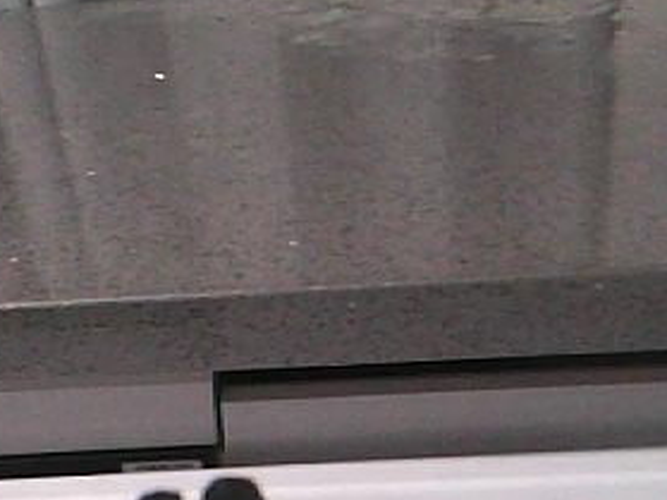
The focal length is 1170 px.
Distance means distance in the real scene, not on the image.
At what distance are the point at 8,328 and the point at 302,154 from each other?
8.72 inches

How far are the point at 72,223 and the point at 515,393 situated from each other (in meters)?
0.234

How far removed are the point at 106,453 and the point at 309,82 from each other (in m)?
0.332

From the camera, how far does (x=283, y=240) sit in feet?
1.858

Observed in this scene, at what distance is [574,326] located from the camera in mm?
531

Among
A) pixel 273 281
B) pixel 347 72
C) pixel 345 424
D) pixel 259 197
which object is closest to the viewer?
pixel 273 281

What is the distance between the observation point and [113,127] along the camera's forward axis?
0.736m

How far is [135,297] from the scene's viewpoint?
0.516 metres

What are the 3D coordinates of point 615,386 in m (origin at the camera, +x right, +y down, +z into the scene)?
(0.128, 0.063, 0.565)

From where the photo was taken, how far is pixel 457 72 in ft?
2.626

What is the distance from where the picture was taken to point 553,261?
20.98 inches

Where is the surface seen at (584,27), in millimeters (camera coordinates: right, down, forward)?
(178, -160, 880)

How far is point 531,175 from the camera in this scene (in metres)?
0.625

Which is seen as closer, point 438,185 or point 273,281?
point 273,281

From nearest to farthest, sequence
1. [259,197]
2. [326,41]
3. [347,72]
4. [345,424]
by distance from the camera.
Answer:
[345,424]
[259,197]
[347,72]
[326,41]

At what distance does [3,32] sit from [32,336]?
54.0 centimetres

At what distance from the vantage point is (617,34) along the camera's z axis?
861 mm

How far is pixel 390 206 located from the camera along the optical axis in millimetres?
598

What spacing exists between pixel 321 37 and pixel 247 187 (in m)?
0.306

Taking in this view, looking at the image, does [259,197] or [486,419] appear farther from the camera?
[259,197]

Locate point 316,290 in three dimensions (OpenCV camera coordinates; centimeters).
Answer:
(-0.7, 1.8, 51.7)

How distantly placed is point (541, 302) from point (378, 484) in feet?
0.368

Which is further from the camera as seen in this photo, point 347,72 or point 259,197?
point 347,72
